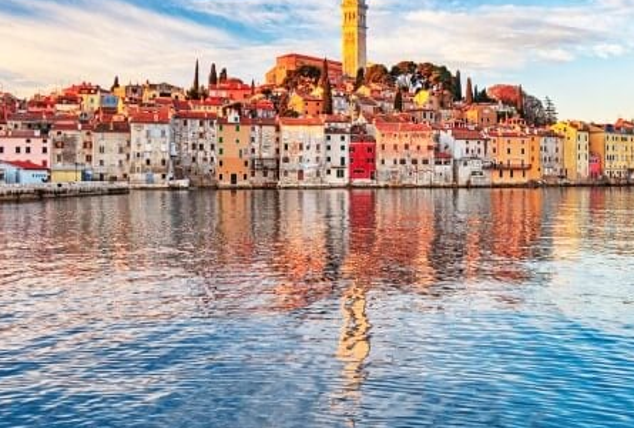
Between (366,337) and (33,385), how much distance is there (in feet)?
18.6

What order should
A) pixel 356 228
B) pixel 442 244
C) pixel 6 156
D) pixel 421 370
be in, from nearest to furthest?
pixel 421 370
pixel 442 244
pixel 356 228
pixel 6 156

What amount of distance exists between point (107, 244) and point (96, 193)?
2017 inches

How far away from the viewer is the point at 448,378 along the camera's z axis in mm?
10794

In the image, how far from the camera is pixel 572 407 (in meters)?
9.52

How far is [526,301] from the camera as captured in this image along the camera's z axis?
17037 mm

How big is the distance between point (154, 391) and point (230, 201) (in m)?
56.2

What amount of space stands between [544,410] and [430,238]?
75.7 feet

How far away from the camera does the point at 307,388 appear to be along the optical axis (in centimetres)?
1044

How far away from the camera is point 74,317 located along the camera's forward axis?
51.0 ft

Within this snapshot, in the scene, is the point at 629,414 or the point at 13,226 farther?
the point at 13,226

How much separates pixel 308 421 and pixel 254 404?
3.24 feet

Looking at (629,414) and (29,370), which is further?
(29,370)

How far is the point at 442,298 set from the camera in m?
17.4

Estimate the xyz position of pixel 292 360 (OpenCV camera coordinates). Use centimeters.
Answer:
(-38, 238, 1193)

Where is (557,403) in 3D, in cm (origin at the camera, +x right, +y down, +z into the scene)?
(327, 256, 968)

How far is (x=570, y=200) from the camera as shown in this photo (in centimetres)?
7014

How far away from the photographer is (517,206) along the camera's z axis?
5922cm

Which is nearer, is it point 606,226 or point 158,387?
point 158,387

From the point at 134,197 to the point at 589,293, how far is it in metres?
60.7

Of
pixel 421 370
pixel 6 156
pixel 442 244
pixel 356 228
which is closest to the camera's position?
pixel 421 370

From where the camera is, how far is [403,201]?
65.3 meters

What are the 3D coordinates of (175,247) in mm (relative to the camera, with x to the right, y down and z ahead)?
(-5605, 1322, 29277)
